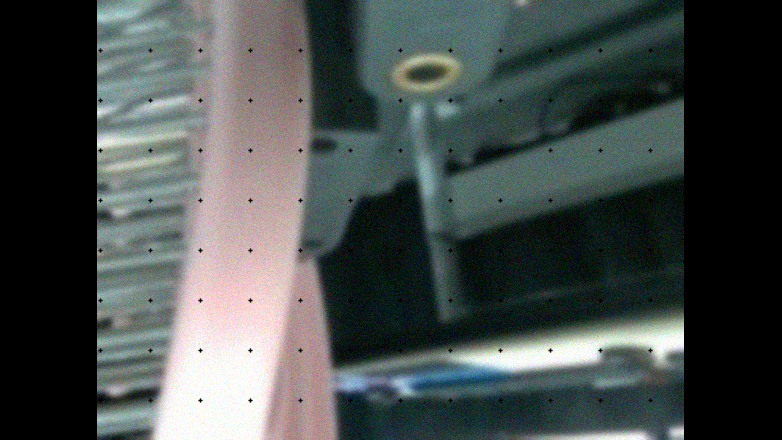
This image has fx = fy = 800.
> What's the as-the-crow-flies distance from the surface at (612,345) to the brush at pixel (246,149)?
Around 135 centimeters.
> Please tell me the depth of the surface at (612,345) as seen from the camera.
Around 136 centimeters.
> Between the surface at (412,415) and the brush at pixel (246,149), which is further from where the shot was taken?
The surface at (412,415).
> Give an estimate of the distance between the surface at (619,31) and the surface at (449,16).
Around 198 centimeters.
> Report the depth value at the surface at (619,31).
Around 195 centimeters.
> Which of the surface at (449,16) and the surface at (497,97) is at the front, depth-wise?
The surface at (449,16).
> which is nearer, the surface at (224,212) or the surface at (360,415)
The surface at (224,212).
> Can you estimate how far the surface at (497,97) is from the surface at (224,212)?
Around 216 centimeters.
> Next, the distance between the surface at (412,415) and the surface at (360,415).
Around 22 centimeters.
